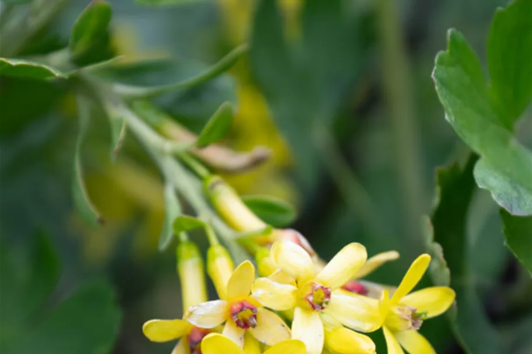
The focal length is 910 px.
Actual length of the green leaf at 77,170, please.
0.7in

